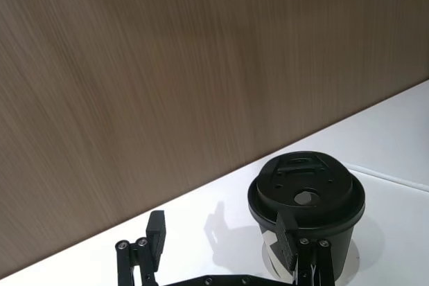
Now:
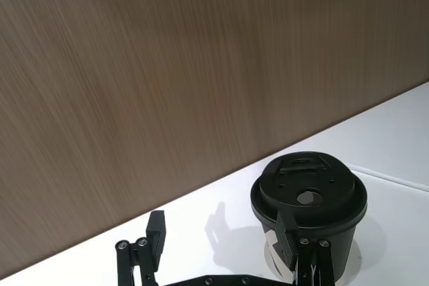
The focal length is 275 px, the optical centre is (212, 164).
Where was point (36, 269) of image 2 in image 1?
[33, 269]
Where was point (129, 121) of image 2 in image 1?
[127, 120]
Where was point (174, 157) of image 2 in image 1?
[172, 157]
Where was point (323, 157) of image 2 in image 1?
[321, 157]
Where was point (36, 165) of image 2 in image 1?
[32, 165]
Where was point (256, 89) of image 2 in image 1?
[255, 88]
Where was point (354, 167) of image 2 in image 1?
[353, 166]
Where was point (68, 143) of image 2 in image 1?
[65, 143]
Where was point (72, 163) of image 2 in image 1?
[69, 162]
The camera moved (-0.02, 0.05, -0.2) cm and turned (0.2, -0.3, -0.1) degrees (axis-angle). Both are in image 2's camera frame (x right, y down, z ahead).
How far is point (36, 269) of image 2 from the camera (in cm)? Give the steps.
In image 1: (33, 269)
Lens distortion: small
With the camera's turn undone = (33, 269) rotated by (-0.2, 0.3, 0.1) degrees = (35, 269)
Parallax in x = 35 − 36 = -1 px, too small to triangulate
Depth by eye ≈ 35.2 cm
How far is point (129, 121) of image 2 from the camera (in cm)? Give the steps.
In image 1: (127, 120)
Lens distortion: small
With the camera's turn undone = (127, 120) rotated by (-0.2, 0.3, 0.1) degrees = (129, 121)
Parallax in x = 129 − 129 = 0 px, too small to triangulate
Depth by eye ≈ 33.0 cm
